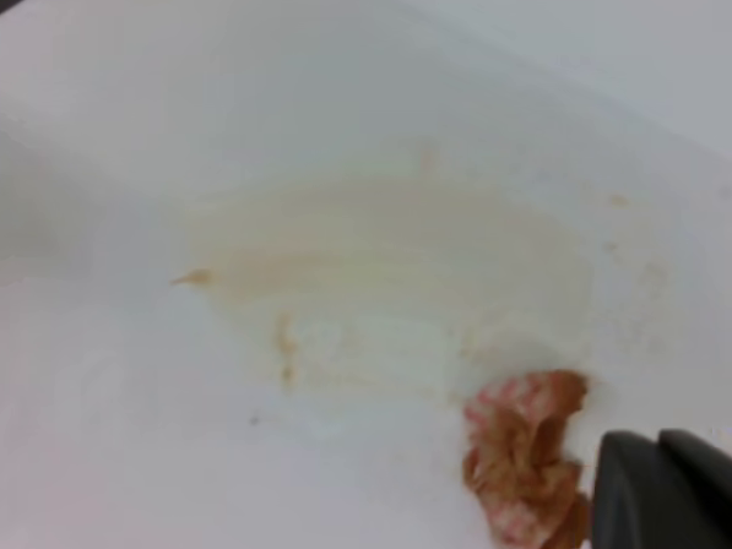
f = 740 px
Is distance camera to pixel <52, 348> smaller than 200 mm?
no

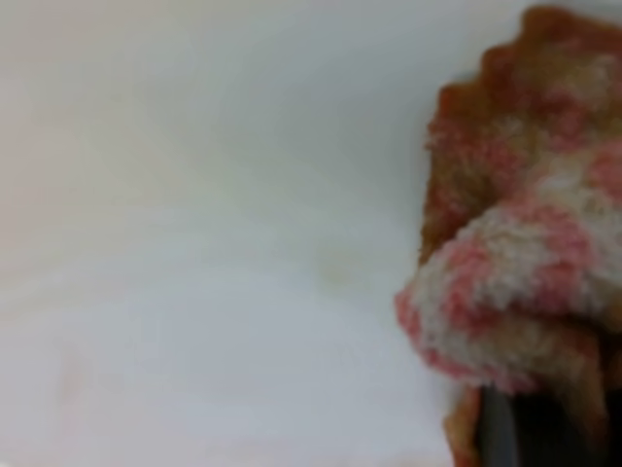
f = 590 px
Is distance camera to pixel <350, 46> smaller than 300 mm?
yes

